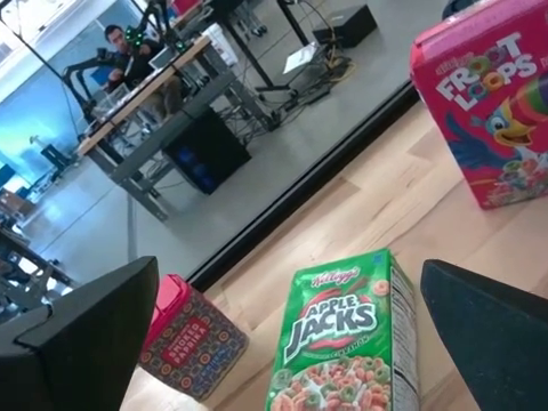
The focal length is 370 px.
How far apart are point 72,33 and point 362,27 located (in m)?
2.743

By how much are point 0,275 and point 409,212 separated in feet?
10.450

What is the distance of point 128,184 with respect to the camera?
2.677 m

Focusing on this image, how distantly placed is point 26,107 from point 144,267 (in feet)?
15.573

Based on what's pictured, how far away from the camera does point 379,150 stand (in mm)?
396

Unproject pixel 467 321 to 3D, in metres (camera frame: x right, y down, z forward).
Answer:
(0.046, 0.028, 0.089)

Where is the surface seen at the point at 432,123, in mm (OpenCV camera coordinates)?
(157, -81, 375)

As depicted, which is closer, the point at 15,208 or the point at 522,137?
the point at 522,137

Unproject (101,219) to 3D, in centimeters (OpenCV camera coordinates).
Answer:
(-182.4, 15.1, 380.1)

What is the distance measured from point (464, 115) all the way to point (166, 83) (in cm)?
299.7

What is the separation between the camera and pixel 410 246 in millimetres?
285

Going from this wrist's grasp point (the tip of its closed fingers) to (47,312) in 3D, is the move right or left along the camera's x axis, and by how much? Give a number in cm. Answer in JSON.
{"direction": "left", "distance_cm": 4.9}

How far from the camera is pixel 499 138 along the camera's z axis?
22.9cm

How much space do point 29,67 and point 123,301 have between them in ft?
15.595

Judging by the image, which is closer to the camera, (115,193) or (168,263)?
(168,263)

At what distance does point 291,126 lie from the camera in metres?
2.849

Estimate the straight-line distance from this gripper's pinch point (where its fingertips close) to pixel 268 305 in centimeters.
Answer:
23.0

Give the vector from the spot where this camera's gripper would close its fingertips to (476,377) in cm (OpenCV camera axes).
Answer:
(4.2, 2.0, -2.3)

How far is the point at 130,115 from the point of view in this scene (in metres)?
2.641

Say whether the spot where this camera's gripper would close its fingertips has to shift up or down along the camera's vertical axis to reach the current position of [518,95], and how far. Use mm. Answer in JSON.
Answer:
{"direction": "up", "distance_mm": 81}

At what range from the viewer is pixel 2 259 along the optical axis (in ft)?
9.195

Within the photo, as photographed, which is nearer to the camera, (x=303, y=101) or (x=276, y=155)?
(x=276, y=155)

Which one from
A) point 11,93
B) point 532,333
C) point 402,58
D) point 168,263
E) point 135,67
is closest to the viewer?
point 532,333

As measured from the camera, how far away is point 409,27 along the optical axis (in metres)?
2.885

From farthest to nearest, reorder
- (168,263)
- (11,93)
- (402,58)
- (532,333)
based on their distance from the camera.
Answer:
(11,93)
(402,58)
(168,263)
(532,333)

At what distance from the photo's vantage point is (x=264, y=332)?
309mm

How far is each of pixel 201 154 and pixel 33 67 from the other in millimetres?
2558
